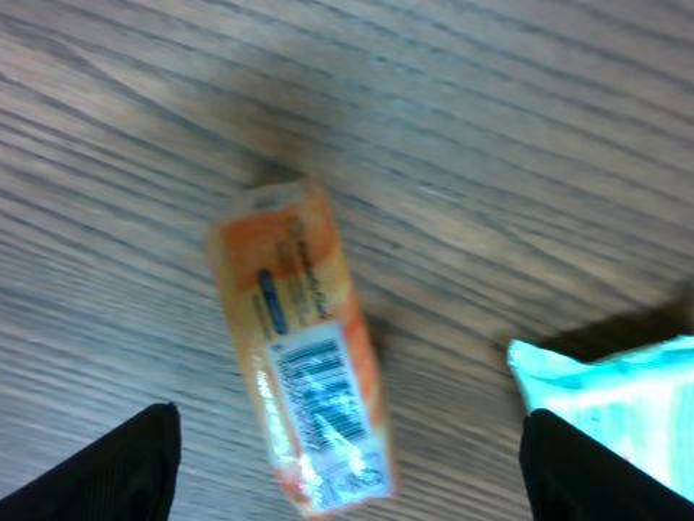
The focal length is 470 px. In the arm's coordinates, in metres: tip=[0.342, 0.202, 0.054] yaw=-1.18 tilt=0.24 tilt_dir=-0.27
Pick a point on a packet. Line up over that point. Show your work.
Packet: pixel (674, 403)
Going straight down, the gripper lands at: (327, 323)
Offset right in the image ≈ 0.105 m
Offset up in the image ≈ -0.022 m
Image right, in the arm's axes = (cos(yaw), sin(yaw)) = (cos(-1.18), sin(-1.18)) = (0.381, -0.925)
Image up, in the arm's axes = (-sin(yaw), cos(yaw)) = (0.925, 0.381)
Move = offset right * image right + offset up * image up = 0.105 * (0.381, -0.925) + (-0.022) * (0.925, 0.381) = (0.020, -0.106) m
Goal = tip + move = (0.342, 0.202) + (0.020, -0.106) = (0.362, 0.096) m
Length of the move = sqrt(0.020^2 + (-0.106)^2) = 0.108 m
Lined up before moving (within 0.02 m)? 0.108 >= 0.02, so no
